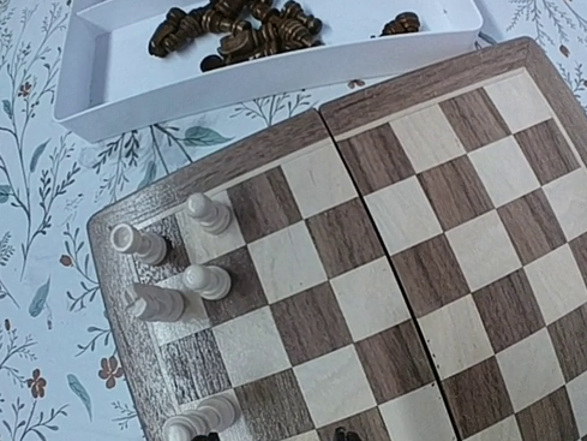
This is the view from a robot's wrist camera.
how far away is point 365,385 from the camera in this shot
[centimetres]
about 16.9cm
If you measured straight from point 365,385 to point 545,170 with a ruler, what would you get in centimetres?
about 13.9cm
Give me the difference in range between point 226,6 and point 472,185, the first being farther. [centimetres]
about 5.8cm
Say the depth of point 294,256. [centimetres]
about 18.9cm
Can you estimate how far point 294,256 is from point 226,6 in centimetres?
about 17.3cm
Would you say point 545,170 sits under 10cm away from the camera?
no
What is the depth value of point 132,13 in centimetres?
about 26.6cm
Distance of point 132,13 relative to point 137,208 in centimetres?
about 16.5cm
